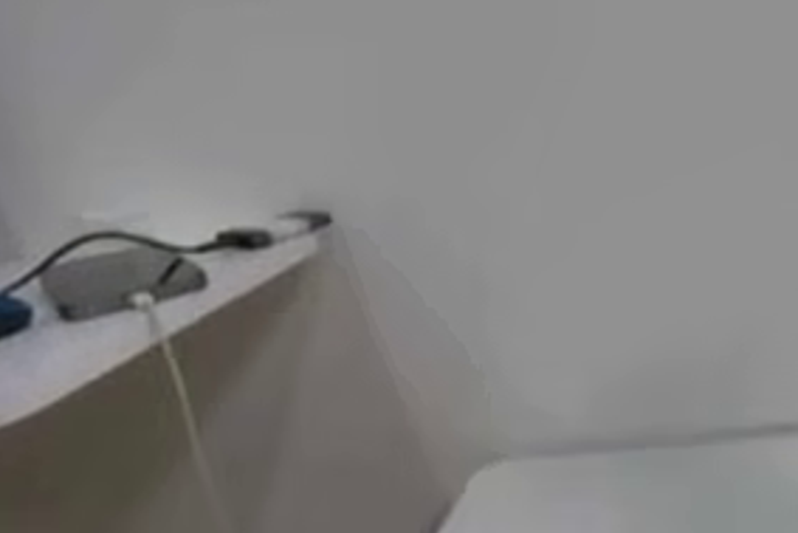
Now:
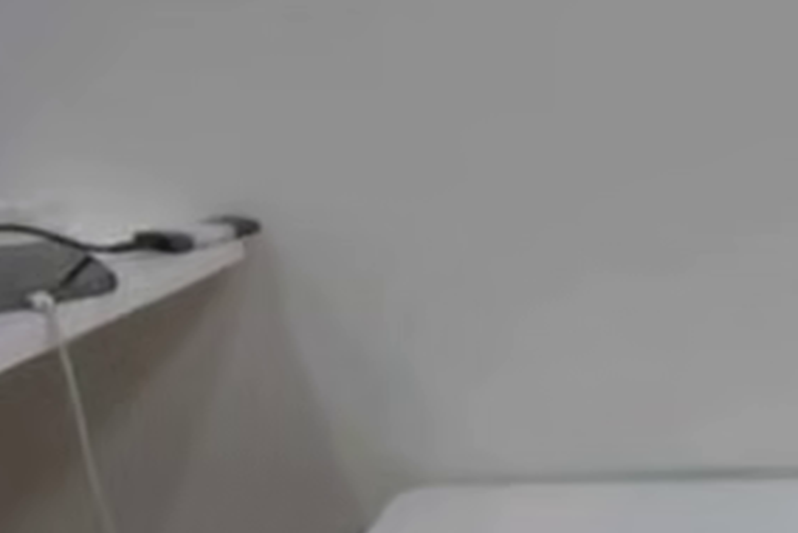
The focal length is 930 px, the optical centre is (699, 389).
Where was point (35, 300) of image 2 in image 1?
[136, 300]
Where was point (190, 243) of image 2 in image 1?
[268, 239]
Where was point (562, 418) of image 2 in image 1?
[635, 382]
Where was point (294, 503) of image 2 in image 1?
[385, 481]
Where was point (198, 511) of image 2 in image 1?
[296, 495]
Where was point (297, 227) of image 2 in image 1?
[366, 213]
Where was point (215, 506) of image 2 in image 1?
[311, 489]
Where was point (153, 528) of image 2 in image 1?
[255, 514]
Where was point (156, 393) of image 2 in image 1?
[248, 384]
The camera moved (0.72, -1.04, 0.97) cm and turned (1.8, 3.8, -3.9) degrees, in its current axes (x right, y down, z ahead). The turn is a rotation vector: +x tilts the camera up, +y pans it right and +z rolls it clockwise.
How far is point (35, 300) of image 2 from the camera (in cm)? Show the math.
Match in image 1: (136, 300)
Lens distortion: too large to triangulate
Depth ≈ 50.5 cm
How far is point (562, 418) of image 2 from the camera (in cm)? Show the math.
Match in image 1: (635, 382)
Lens distortion: small
Without the rotation = (635, 382) rotated by (-1.8, -3.8, 3.9) degrees = (572, 405)
Disparity in y = 405 - 418 = -13 px
Pixels from centre = 405 - 389 = 16 px
Depth = (focal length × move down - pixels from centre × move ahead) / disparity = (930 × (-1.04) - 16 × 0.97) / (-13) = (-967.2 - 15.52) / (-13) = -982.72 / (-13) = 75.6 cm
